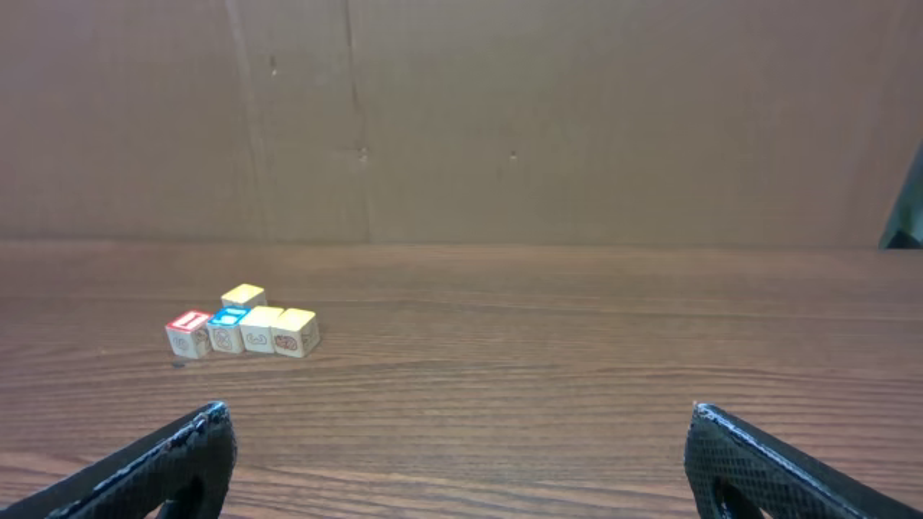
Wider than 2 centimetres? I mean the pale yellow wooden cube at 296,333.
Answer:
yes
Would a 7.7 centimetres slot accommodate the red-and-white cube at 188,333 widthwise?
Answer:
yes
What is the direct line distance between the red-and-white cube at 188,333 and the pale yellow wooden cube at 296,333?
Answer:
I'd say 9.8 centimetres.
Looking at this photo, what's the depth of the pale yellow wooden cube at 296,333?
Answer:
The pale yellow wooden cube at 296,333 sits about 40.8 centimetres away.
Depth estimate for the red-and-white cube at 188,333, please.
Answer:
About 41.1 centimetres.
